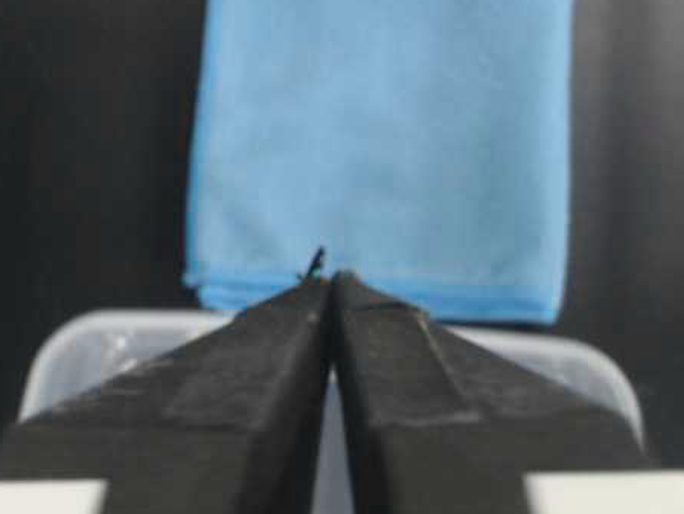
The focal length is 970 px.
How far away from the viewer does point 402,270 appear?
38.3 centimetres

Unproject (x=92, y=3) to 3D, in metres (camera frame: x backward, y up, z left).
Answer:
(-0.433, 0.113, 0.112)

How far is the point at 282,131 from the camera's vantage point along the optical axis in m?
0.396

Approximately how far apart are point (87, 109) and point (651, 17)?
9.86 inches

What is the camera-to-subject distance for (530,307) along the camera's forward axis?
1.257ft

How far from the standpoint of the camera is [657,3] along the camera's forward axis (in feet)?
1.400

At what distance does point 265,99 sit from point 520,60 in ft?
0.349

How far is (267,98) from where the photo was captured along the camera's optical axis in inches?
15.73

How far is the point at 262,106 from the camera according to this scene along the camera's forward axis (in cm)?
39.9

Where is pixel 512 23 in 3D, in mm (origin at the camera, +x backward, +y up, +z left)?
(-404, 97, -71)

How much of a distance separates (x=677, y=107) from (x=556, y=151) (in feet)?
0.211

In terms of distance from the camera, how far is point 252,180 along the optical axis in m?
0.392

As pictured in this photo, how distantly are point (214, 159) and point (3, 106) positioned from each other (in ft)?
0.338

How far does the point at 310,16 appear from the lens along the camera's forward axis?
407 millimetres

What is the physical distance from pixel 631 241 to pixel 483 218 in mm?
67

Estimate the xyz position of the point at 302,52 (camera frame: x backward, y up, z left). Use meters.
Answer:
(-0.403, 0.085, 0.016)

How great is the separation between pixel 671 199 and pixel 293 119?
0.531 ft

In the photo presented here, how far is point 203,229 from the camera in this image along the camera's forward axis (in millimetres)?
389
